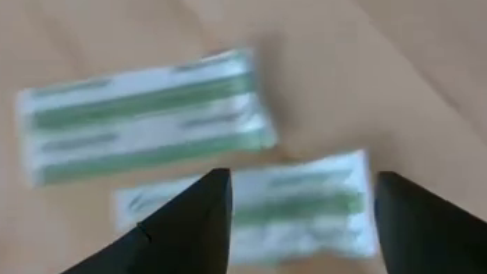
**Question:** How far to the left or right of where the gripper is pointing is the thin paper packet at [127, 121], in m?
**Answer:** 0.06 m to the left.

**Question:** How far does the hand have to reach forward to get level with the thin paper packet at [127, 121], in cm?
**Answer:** Roughly 6 cm.

